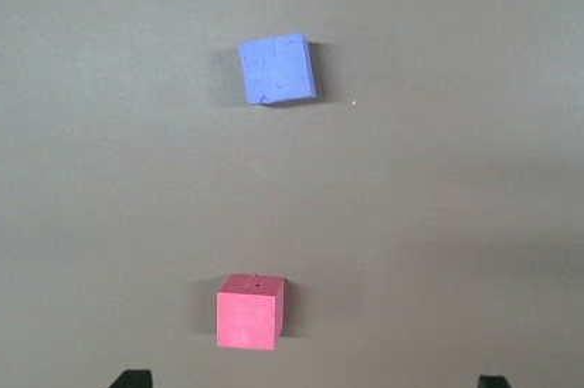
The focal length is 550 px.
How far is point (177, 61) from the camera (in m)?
0.577
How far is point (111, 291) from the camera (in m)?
0.621
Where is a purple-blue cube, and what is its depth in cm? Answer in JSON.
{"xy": [278, 61], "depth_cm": 51.8}
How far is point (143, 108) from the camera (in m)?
0.586
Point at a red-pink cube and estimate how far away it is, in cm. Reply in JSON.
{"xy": [250, 299], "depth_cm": 55.7}
